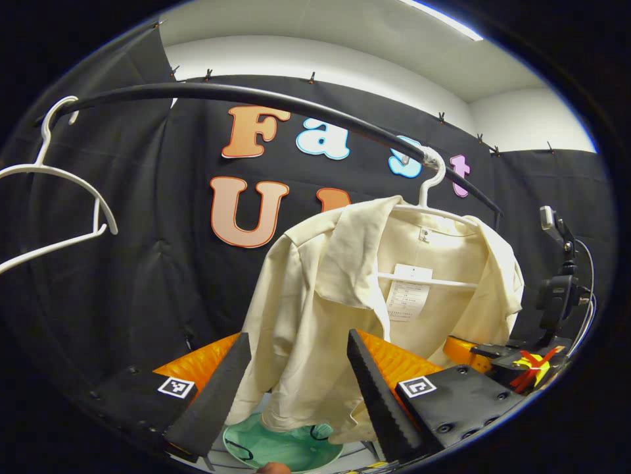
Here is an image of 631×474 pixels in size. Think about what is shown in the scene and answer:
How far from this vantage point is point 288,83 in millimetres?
836

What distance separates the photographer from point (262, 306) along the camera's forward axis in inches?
11.17

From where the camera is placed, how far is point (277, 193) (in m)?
0.86

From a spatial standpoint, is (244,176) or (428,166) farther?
(244,176)

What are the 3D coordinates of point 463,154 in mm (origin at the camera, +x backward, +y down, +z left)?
(-995, -592, -952)

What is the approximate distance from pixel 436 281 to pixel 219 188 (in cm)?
88.5

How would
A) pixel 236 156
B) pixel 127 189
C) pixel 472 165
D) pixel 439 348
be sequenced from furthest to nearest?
pixel 472 165
pixel 236 156
pixel 127 189
pixel 439 348

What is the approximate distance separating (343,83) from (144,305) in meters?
1.65

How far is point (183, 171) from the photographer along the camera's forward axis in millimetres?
824

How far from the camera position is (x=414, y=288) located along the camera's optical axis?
0.818ft

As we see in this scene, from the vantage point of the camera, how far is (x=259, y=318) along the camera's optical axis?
28.1 centimetres

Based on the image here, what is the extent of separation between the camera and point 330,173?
2.928ft

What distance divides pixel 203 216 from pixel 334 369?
2.933ft

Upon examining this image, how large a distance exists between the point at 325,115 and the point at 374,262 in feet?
0.60

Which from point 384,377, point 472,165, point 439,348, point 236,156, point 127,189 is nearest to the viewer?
point 384,377

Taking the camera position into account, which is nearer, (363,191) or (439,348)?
(439,348)

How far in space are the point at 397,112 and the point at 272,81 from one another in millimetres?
718

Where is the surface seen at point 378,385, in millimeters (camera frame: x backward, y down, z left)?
(-70, 76, -30)

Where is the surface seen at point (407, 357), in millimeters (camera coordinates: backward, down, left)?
(-94, 78, -55)

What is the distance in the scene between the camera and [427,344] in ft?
0.81

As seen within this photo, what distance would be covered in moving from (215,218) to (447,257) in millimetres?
883

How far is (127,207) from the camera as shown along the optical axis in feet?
1.79

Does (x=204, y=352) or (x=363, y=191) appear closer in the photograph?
(x=204, y=352)
